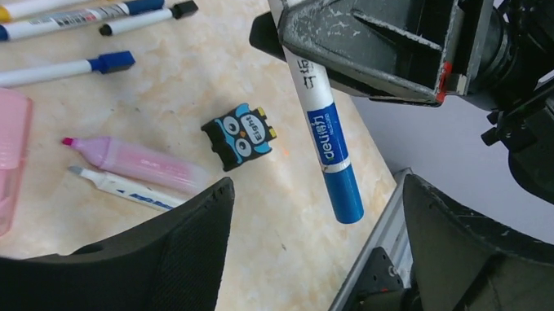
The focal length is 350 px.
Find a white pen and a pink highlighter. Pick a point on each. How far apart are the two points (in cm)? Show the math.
White pen: at (121, 186), depth: about 23.9 cm
Pink highlighter: at (123, 158), depth: about 24.3 cm
Difference in the image plane: about 1.9 cm
Depth difference = 24.3 - 23.9 = 0.4 cm
Distance = sqrt(difference in the image plane^2 + depth difference^2) = sqrt(1.9^2 + 0.4^2) = 1.9 cm
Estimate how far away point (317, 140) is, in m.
0.161
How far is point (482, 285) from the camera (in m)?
0.077
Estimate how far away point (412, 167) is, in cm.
64.7
